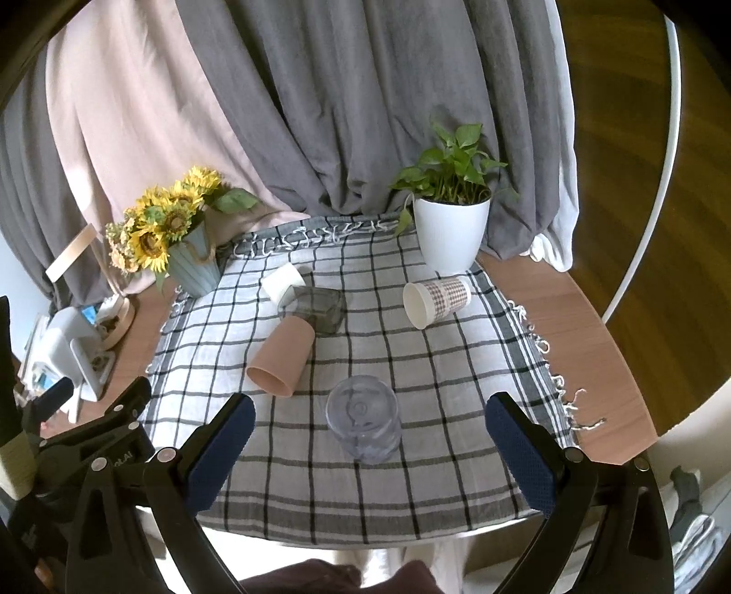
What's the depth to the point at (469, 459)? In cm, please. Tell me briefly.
Looks like 29.4 cm.
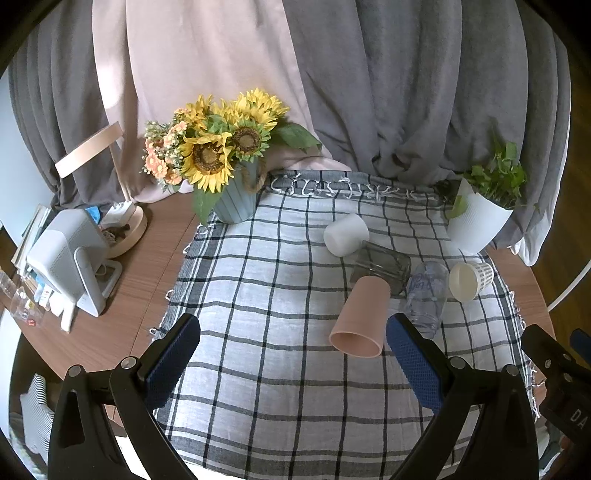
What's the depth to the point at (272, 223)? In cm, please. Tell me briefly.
Looks like 49.1 cm.
